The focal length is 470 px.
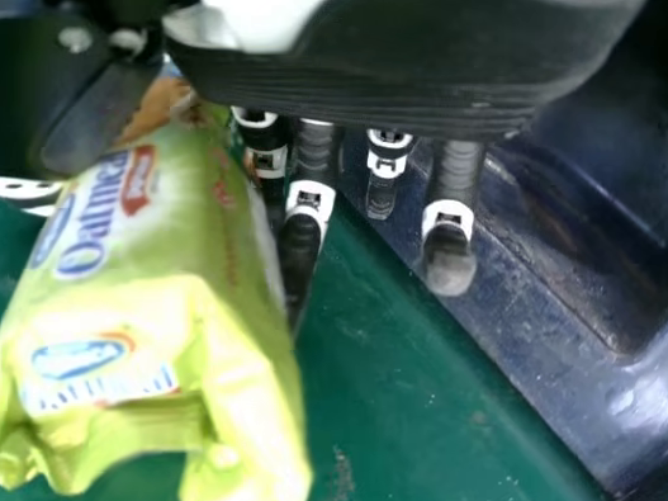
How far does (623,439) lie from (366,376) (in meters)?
0.103

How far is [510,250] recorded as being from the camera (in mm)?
185

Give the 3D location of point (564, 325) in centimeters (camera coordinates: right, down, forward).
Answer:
(8.9, 3.0, 16.5)

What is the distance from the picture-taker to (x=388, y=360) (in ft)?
0.572

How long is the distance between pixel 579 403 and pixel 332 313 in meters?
0.105

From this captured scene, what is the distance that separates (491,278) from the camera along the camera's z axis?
18.9cm

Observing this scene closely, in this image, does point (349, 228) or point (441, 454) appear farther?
point (349, 228)

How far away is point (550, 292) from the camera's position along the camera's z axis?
0.562 feet

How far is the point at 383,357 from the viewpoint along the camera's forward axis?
17.5cm

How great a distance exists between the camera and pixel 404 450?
14.2 cm

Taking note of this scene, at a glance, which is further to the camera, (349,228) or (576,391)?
(349,228)

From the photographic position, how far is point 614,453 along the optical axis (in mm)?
148

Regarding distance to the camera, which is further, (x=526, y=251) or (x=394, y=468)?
(x=526, y=251)

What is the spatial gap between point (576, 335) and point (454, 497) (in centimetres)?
7.7

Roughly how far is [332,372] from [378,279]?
0.212 ft

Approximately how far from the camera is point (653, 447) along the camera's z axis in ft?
0.449

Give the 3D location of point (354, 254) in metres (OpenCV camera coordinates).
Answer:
(0.009, 0.002, 0.215)

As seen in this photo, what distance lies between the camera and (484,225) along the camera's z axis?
195 millimetres

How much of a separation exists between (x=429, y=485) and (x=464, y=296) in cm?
8.9

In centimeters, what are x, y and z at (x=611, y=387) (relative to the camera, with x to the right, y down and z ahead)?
(10.4, 5.3, 15.1)
